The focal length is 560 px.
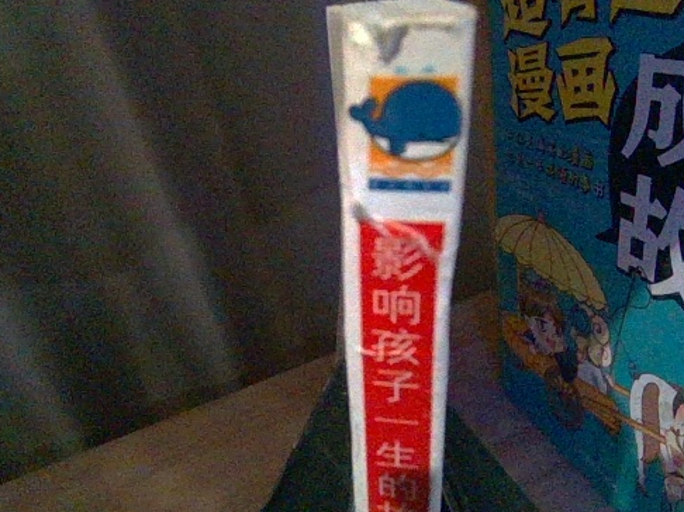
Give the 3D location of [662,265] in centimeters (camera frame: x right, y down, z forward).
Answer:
(10.2, 0.3, 18.1)

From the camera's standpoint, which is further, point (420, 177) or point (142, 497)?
point (142, 497)

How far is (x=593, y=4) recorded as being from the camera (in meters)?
0.177

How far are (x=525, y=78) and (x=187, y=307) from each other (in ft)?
1.029

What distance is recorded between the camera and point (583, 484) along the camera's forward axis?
27.1 centimetres

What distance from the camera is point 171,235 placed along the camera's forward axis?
414 millimetres

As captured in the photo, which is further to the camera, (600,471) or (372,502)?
(600,471)

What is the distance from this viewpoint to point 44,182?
0.373 metres

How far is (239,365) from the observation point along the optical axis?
469mm

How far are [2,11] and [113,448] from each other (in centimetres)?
29.1

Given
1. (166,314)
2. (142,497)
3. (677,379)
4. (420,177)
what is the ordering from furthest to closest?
(166,314), (142,497), (677,379), (420,177)

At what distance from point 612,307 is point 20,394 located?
0.423 meters

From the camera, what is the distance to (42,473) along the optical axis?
1.251ft

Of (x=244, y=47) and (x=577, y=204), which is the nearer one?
(x=577, y=204)

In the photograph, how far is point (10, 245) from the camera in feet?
1.252

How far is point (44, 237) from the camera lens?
386 mm

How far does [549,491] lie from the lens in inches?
10.76

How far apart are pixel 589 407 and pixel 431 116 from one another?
0.236 m

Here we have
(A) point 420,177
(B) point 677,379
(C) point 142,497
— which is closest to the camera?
(A) point 420,177

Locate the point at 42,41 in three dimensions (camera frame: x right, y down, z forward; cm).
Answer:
(-18.5, -13.3, 34.1)

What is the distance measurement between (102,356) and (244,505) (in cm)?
19.1

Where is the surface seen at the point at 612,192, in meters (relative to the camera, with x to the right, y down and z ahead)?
(0.092, -0.022, 0.193)

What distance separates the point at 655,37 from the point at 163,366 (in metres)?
0.404
